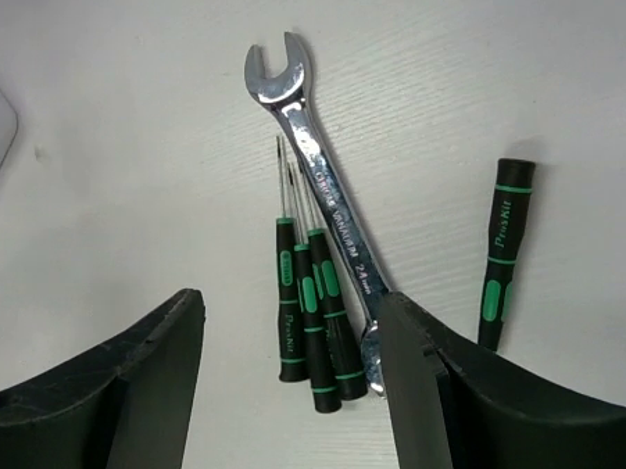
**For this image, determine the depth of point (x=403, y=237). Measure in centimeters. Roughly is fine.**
30 centimeters

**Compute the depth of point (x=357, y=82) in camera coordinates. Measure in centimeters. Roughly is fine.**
30 centimeters

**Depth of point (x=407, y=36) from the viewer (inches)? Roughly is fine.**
11 inches

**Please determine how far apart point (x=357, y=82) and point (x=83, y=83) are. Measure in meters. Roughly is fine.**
0.23 meters

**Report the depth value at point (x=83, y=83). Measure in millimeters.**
404 millimeters

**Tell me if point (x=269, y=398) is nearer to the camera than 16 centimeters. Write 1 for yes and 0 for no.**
0

